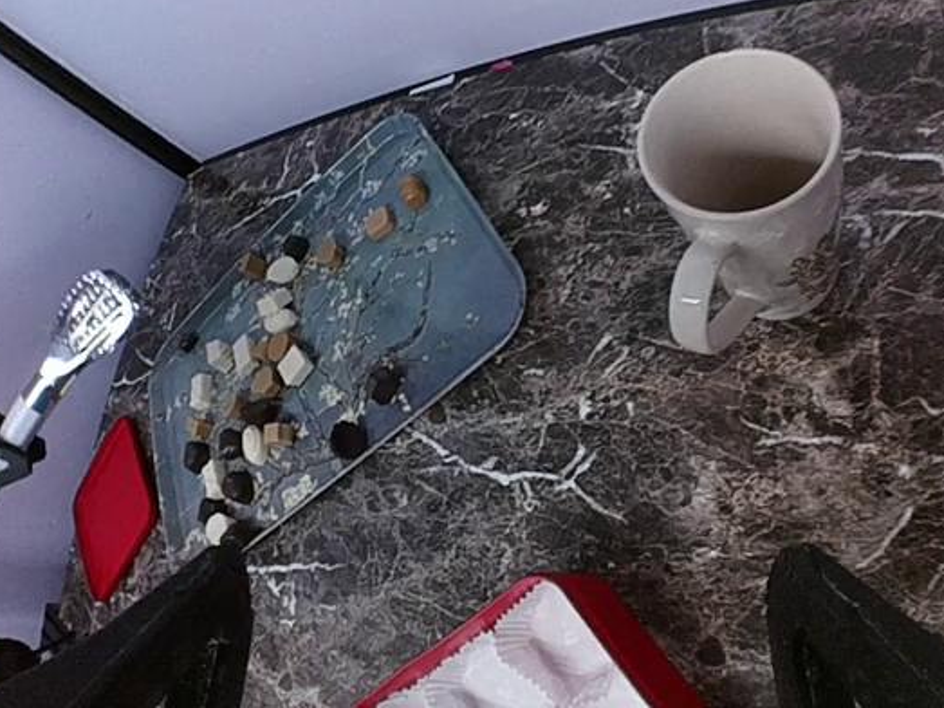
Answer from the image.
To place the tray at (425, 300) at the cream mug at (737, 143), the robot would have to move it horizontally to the right in the image.
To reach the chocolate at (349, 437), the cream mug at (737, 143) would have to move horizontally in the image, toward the left.
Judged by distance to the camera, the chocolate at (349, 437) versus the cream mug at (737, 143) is farther.
